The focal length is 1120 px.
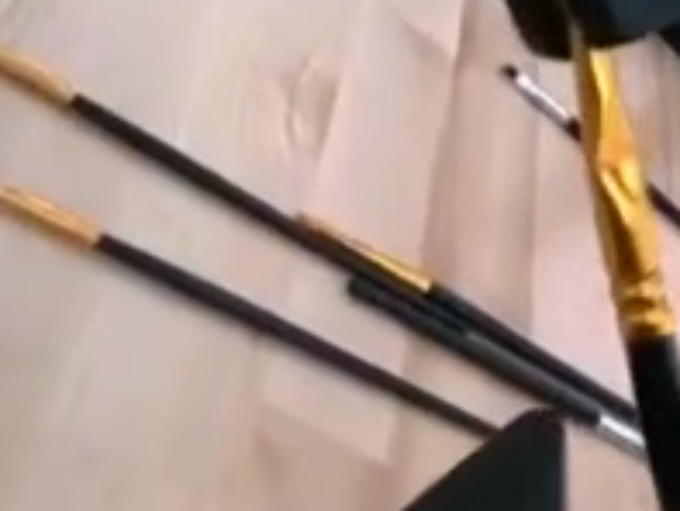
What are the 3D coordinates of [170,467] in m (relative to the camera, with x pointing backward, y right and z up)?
(-0.263, -0.036, -0.047)

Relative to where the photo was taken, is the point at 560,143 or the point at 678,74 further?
the point at 678,74

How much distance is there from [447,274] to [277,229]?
0.222ft

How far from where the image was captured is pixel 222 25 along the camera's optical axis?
35.3 cm

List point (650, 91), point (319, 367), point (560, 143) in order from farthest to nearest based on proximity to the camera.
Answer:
point (650, 91) > point (560, 143) > point (319, 367)

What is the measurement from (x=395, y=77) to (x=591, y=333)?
0.383 feet

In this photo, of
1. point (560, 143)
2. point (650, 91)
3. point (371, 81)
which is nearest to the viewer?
point (371, 81)

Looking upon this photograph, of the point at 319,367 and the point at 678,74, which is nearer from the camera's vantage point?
the point at 319,367

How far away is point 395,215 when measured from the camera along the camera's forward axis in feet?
1.190

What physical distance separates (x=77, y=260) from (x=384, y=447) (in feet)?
0.304

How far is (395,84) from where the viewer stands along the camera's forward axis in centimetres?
40.1

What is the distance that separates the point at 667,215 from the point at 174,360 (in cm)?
29.2

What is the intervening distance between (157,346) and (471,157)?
171mm

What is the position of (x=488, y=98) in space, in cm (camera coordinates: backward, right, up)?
(-44.1, 5.9, 6.2)

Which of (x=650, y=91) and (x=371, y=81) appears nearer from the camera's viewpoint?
(x=371, y=81)

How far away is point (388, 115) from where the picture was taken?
388 mm

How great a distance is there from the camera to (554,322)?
39.2 cm

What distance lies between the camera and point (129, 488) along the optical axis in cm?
25.4

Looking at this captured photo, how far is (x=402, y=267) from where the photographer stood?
348mm

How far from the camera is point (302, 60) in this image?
0.370m

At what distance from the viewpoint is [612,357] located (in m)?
0.407

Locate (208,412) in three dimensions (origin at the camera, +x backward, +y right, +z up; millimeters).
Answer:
(-277, -29, -37)

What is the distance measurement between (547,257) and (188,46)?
5.96 inches
